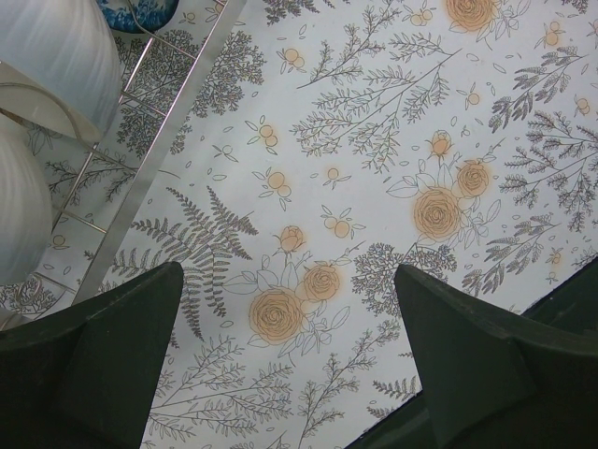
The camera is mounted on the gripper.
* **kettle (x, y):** not visible
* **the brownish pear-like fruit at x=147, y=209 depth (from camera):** brownish pear-like fruit not found
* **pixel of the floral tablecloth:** x=448, y=141
